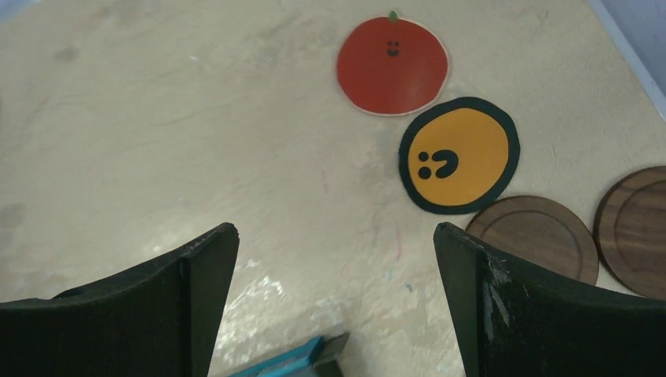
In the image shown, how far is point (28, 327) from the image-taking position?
0.050m

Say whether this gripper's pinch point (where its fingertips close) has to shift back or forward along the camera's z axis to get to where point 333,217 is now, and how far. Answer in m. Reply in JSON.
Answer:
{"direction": "forward", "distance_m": 0.117}

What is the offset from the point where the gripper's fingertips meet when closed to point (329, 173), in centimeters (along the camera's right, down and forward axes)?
(-0.6, -3.1, 12.0)

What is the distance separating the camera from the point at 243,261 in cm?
27.8

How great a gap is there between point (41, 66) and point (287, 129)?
260 millimetres

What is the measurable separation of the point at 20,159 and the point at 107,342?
372 mm

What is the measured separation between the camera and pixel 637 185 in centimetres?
22.5

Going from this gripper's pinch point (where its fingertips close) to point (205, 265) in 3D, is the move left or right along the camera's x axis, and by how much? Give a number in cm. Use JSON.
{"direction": "left", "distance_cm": 4.3}

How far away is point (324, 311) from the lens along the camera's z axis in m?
0.264

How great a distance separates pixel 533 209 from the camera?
0.773ft

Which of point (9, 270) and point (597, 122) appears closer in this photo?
point (597, 122)

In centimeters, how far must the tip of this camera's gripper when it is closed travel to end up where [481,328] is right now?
7.0

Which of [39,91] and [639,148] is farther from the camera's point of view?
[39,91]

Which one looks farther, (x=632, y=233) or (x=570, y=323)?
(x=632, y=233)

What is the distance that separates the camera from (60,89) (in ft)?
1.051

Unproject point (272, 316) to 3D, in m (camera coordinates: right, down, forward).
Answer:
(-0.054, 0.097, 0.271)

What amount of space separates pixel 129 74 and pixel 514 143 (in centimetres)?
33.1

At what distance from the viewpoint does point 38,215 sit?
0.316 meters

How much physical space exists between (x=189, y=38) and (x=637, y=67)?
0.349 m

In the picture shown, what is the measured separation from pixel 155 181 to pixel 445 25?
272mm

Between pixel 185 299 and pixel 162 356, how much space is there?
1.7 centimetres

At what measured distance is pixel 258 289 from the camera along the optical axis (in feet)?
0.901

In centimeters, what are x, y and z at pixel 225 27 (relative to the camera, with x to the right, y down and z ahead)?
(-9.9, -14.5, 29.4)

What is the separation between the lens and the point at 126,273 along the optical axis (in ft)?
0.298

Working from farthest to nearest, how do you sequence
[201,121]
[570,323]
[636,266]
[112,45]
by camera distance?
[112,45] > [201,121] > [636,266] > [570,323]

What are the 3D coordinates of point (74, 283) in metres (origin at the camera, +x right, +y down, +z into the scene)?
(-0.240, 0.081, 0.305)

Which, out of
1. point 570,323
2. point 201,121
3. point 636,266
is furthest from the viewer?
point 201,121
